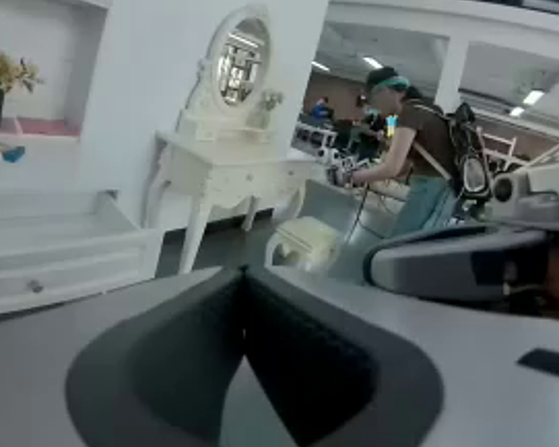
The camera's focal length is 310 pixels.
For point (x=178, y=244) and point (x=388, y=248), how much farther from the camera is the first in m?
1.88

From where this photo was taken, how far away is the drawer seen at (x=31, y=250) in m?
0.49

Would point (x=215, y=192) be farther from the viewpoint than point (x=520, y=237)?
yes

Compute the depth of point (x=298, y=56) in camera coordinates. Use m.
2.21

